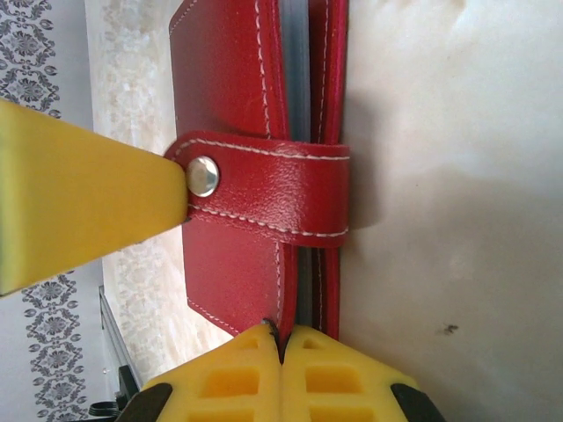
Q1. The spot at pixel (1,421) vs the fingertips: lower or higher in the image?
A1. Lower.

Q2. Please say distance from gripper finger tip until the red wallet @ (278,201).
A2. Approx. 44 millimetres.

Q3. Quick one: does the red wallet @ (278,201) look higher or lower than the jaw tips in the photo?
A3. Higher.

